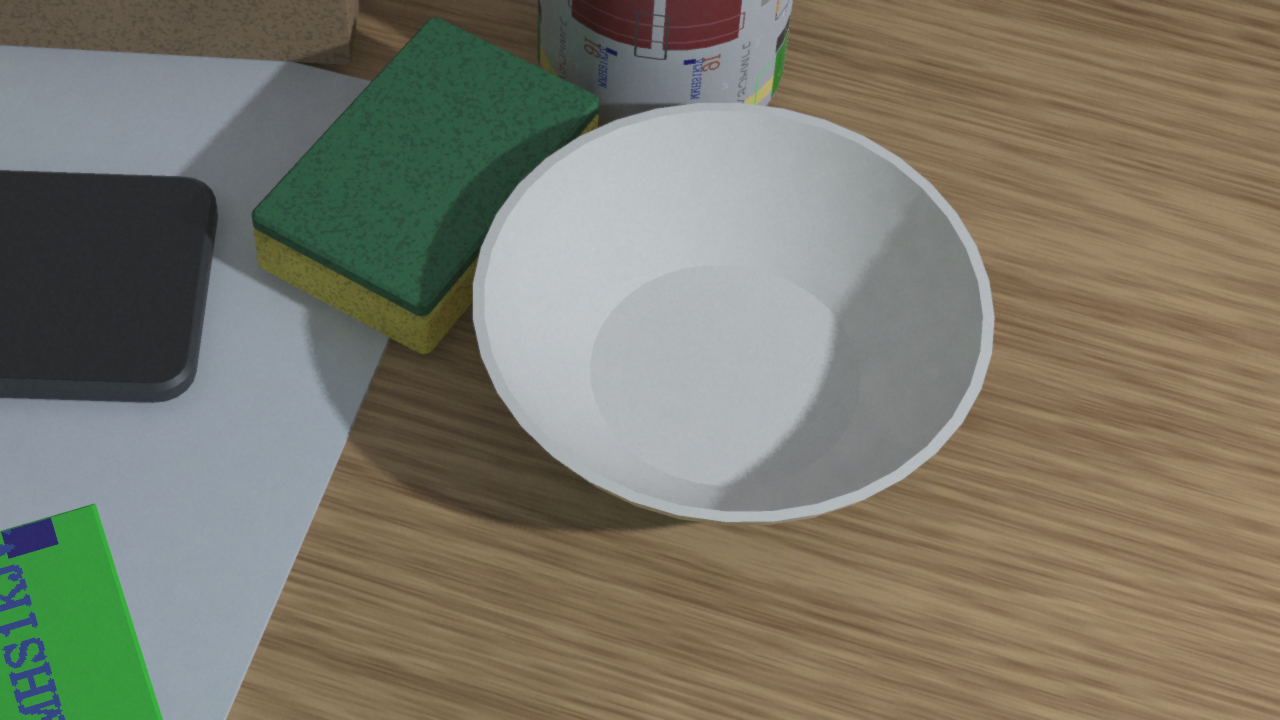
depth from camera for the sponge at (416, 182)
Report lengths in m. -> Its depth is about 0.70m.
Give an estimate of the distance between the point at (144, 343) and the bowl at (733, 313). Report lengths in m. -> Straight line: 0.16m.
So how far away from us is the point at (350, 200) in this picture? Report lengths in m. -> Around 0.70m.
What distance separates the bowl at (733, 313) from the camera? Report lengths in m. -> The depth is 0.71m.
The point at (768, 382) to the sponge at (416, 182), how far? Report lengths in m. -> Roughly 0.11m in a straight line.
